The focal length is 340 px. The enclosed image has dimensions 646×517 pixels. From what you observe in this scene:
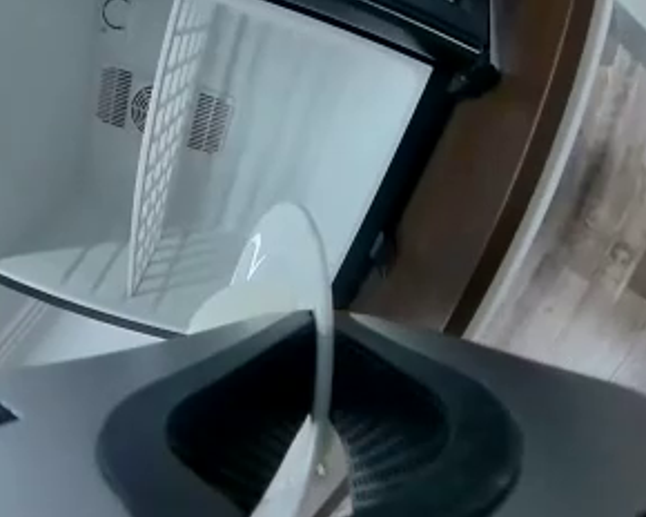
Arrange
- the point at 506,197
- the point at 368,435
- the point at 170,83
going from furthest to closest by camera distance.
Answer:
the point at 170,83, the point at 506,197, the point at 368,435

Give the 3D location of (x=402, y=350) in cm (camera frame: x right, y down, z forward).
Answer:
(2.0, 2.4, 8.9)

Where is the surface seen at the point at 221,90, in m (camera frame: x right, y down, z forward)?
(-0.146, -0.228, 0.419)

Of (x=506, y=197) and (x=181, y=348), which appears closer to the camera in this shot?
(x=181, y=348)

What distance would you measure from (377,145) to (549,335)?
36.92 inches

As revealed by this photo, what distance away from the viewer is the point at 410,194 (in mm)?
327

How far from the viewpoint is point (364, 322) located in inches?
4.20

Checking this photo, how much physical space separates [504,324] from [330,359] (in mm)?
1169

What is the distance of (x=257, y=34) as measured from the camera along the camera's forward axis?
37.2 centimetres

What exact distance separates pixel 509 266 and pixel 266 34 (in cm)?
39.5

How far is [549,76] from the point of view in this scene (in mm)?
176

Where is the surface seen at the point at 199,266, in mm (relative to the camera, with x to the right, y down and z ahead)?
(-180, 16, 490)

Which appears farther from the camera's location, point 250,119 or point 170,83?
point 250,119

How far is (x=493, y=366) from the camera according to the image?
80 mm

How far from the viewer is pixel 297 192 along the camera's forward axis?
1.757ft

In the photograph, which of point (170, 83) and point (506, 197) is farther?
point (170, 83)

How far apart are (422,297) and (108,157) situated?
49.3 cm

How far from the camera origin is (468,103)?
10.10 inches

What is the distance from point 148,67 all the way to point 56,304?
335 mm

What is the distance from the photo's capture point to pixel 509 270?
0.264 meters

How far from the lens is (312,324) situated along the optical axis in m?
0.108

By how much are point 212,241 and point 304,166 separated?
0.631 ft

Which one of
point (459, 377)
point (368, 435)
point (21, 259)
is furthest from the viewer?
point (21, 259)
